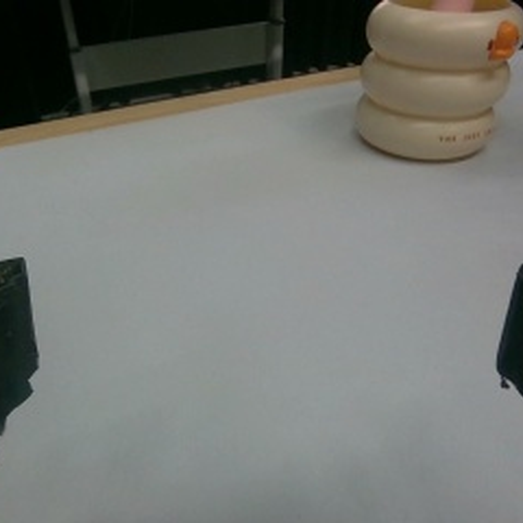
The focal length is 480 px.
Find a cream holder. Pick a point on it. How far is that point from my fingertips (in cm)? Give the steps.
Where the fingertips would meet: at (262, 293), depth ≈ 11.4 cm
Cream holder: at (434, 70), depth ≈ 31.0 cm
Ahead = object depth - fingertip depth = 31.0 - 11.4 = 19.6 cm
Right of the fingertips ≈ 13.0 cm
Down from the fingertips ≈ -13.4 cm
Total distance = √(ahead² + right² + down²) = √(19.6² + 13.0² + (-13.4)²) = 27.1 cm
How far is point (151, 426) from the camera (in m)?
0.183
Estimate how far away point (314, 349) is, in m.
0.211
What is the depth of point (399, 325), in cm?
22.0
